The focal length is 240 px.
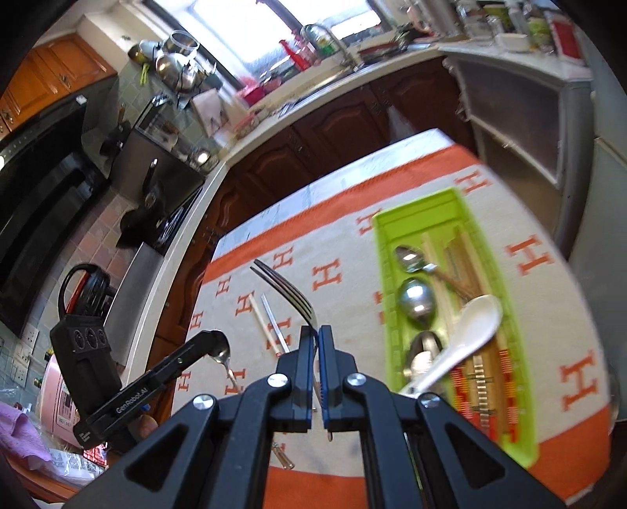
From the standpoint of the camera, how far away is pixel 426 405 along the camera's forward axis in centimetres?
6.2

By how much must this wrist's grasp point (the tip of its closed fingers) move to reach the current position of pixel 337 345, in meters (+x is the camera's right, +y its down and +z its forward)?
(0.026, 0.055, 0.148)

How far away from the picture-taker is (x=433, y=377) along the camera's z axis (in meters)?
0.179

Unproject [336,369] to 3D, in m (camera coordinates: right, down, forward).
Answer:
(0.009, 0.039, 0.087)

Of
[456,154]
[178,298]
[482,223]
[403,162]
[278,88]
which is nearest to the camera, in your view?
[482,223]

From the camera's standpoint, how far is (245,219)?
100.2 cm

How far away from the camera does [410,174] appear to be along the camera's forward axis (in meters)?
0.369

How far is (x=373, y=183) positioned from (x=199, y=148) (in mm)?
1063

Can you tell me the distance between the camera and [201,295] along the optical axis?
1.827 ft

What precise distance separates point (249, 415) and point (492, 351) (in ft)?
0.697

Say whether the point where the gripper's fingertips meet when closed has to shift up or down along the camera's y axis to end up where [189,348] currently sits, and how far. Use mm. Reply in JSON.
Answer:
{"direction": "down", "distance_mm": 35}

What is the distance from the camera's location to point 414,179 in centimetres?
35.7

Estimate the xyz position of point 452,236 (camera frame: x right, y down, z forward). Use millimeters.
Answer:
(171, -41, 260)

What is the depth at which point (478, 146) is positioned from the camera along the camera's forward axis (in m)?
0.807

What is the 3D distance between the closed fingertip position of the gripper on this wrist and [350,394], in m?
0.056

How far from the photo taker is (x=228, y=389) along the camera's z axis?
1.086 ft

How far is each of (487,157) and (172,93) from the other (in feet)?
5.016

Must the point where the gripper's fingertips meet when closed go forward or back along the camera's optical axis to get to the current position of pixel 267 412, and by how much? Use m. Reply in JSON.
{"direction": "back", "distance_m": 0.065}

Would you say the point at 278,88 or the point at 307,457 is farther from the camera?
the point at 278,88

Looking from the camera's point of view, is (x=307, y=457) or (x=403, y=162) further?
(x=403, y=162)

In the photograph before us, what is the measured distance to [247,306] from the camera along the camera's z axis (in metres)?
0.419

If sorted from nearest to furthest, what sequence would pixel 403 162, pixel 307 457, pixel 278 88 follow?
pixel 307 457
pixel 403 162
pixel 278 88

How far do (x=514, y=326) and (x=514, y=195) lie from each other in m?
0.214

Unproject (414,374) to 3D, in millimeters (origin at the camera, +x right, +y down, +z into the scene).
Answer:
(96, 100, 199)

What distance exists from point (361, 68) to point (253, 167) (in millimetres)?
716

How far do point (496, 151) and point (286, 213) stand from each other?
2.891ft

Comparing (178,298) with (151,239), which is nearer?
(178,298)
